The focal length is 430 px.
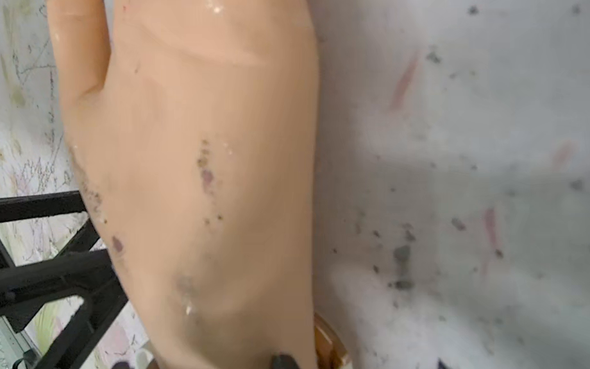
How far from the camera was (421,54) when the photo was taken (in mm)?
93

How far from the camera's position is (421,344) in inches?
4.61

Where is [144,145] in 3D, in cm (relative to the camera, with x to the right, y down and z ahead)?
(-3.6, -0.9, 9.7)

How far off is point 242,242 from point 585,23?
0.225ft

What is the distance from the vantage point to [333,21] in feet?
0.33

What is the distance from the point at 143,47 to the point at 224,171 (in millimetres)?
33

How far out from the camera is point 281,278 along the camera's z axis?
0.10 m

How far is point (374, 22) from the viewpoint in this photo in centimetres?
9.6

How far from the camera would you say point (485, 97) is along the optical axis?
89mm

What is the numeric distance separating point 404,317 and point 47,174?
0.824ft

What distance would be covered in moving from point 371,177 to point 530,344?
0.04 meters

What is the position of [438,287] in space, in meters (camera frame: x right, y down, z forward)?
(0.030, 0.021, 0.109)

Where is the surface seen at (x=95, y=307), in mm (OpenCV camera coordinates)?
(-60, 34, 122)

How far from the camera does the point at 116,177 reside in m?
0.10

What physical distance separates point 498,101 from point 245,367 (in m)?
0.07

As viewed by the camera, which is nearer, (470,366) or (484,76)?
(484,76)

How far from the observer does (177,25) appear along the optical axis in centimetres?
8.6

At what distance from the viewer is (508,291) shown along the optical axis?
0.326ft

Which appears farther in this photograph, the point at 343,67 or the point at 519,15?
the point at 343,67

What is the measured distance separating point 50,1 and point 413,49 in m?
0.10
